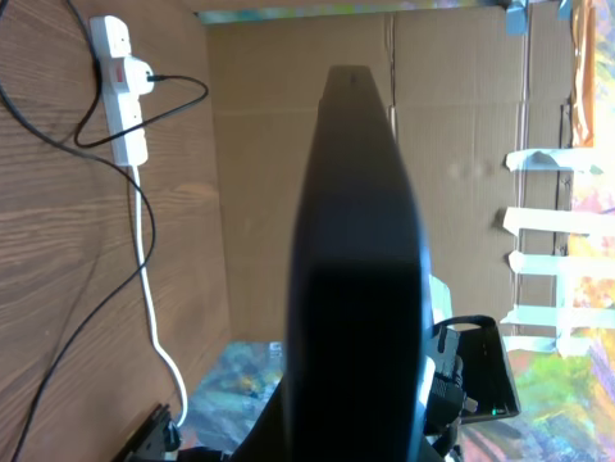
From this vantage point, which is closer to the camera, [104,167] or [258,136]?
[104,167]

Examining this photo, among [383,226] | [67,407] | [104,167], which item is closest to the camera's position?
[383,226]

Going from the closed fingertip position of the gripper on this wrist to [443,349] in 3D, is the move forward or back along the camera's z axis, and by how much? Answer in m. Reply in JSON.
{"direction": "forward", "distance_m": 0.178}

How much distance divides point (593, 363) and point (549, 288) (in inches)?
9.57

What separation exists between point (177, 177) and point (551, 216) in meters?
0.870

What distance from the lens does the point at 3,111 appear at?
43.7cm

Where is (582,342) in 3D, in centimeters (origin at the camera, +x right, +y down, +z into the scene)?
(71.0, 28.6, 103.5)

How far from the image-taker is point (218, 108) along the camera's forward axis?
1.040 metres

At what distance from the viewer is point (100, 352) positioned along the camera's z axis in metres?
0.582

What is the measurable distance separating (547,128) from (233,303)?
89.7 cm

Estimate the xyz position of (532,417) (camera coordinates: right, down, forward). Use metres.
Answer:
(0.608, 0.504, 1.090)

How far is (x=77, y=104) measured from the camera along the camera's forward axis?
0.549 m

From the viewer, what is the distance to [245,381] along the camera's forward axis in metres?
1.177

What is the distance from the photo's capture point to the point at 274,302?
1.120m

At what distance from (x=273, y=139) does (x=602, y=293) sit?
911mm

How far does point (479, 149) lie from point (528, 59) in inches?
8.91

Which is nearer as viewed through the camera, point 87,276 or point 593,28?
point 87,276

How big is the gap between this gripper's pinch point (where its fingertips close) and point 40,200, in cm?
50.0

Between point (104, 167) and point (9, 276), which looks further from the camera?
point (104, 167)

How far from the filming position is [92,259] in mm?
572

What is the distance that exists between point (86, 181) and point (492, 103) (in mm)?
862

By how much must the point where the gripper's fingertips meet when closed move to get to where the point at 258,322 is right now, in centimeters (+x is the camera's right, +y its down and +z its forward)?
(-13.5, 21.4, 104.1)

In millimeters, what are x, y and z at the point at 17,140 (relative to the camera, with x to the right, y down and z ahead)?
(-309, -96, 454)

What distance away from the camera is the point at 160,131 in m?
0.769

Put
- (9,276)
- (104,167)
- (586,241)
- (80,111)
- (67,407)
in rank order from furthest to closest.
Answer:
(586,241) → (104,167) → (80,111) → (67,407) → (9,276)

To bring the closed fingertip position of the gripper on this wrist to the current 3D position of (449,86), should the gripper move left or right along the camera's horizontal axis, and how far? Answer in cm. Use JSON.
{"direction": "right", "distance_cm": 33.1}

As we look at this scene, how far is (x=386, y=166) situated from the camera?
0.068m
